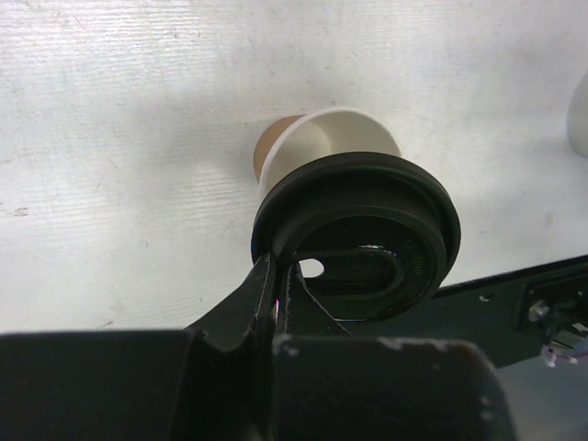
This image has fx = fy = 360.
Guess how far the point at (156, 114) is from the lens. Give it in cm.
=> 24.6 cm or so.
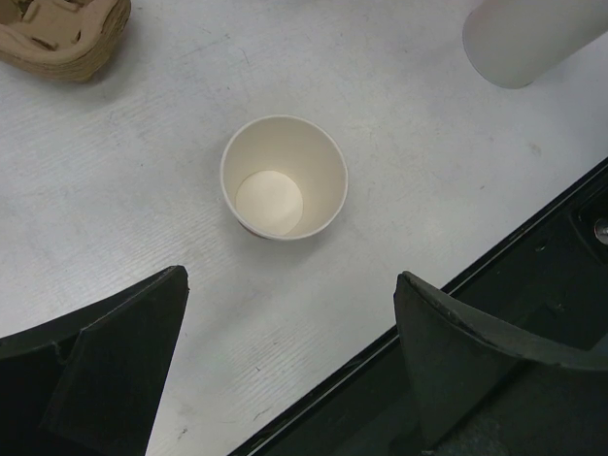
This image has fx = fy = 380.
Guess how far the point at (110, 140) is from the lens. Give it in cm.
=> 32.3 cm or so.
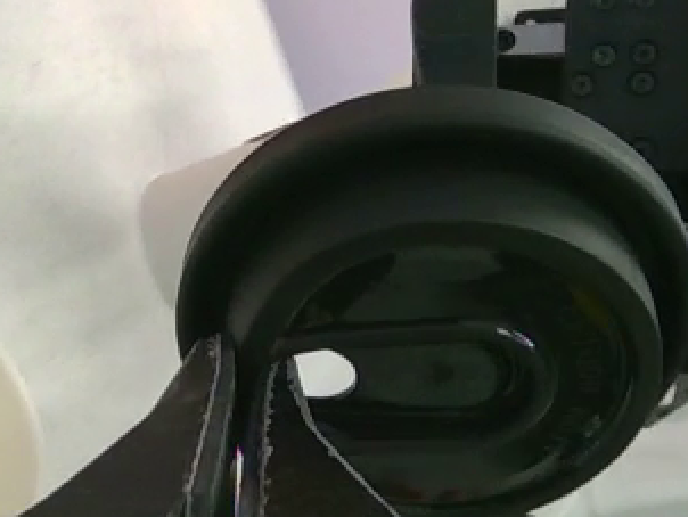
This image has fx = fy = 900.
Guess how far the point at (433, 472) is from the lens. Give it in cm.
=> 15.0 cm or so.
